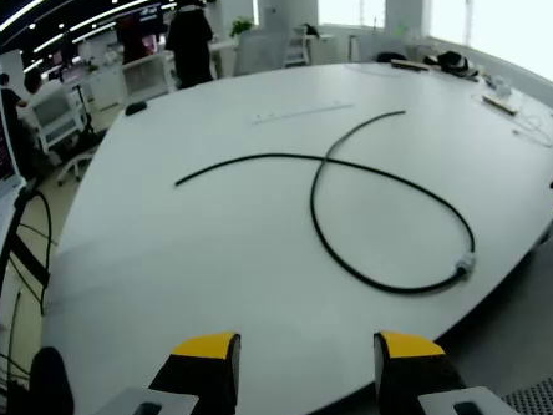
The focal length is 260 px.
(1) If I'm looking through this camera, how far away is the desk at (188, 277)? Use a full sentence.
Solution: The distance between the lens and the desk at (188, 277) is 28.8 centimetres.
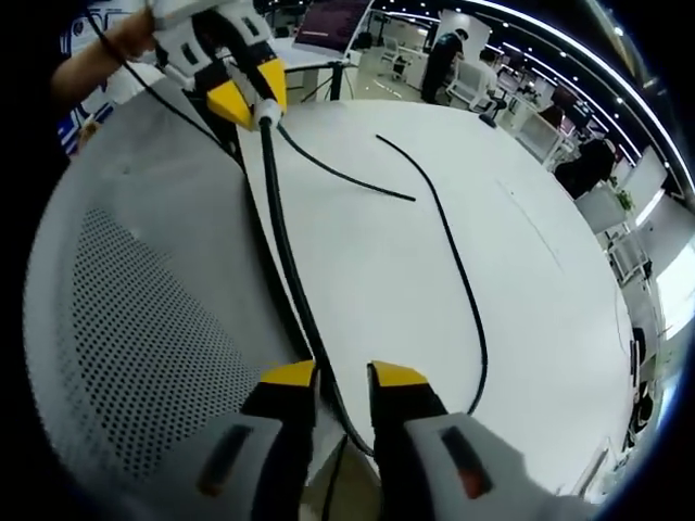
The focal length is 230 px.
(2) If I'm looking through this camera, how far away is the gland at (268, 112)? Use a full sentence.
Solution: The distance between the lens and the gland at (268, 112) is 12.1 centimetres.
